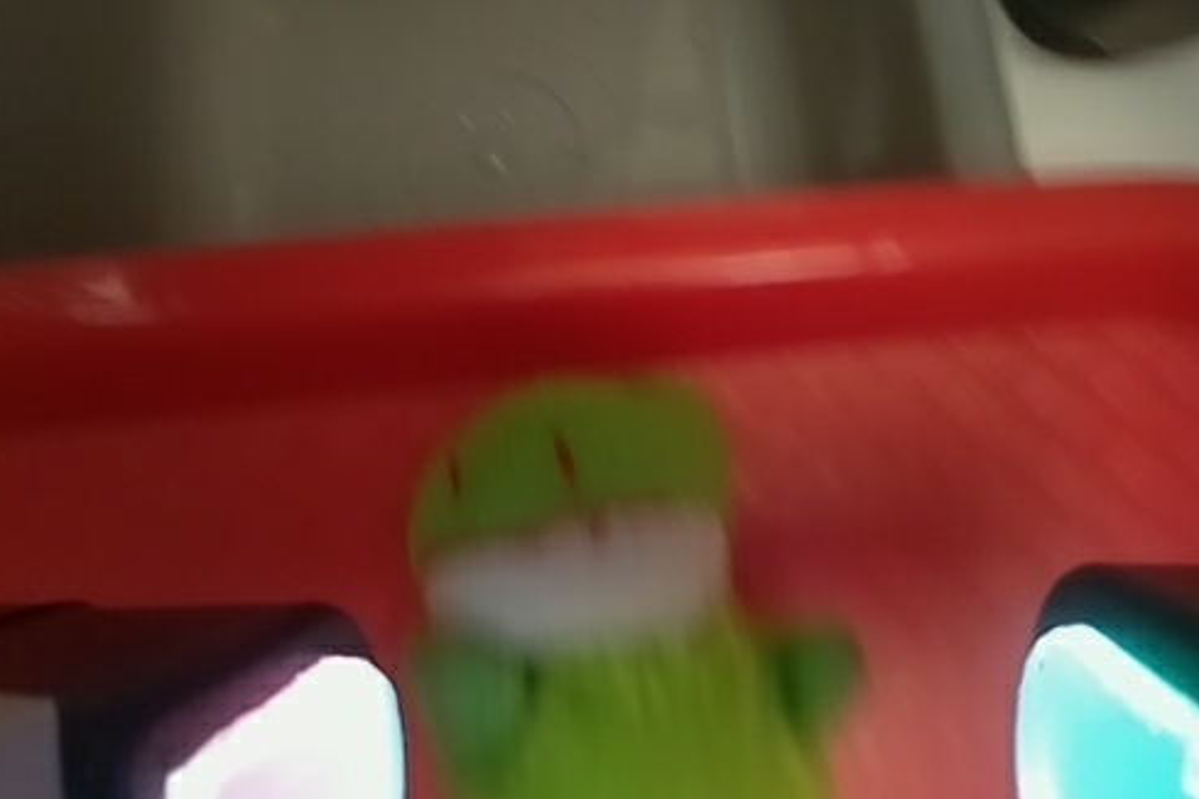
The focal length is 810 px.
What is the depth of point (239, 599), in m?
0.104
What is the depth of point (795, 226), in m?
0.104
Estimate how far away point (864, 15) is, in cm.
12.9
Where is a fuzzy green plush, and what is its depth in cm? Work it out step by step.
Pixel: (601, 672)
Opposite edges: (415, 658), (852, 658)
Size in pixels = 852 - 415 = 437 px
Physical size ≈ 4.5 cm
Distance = focal length × physical size / size in pixels = 810 × 4.5 / 437 = 8.3 cm
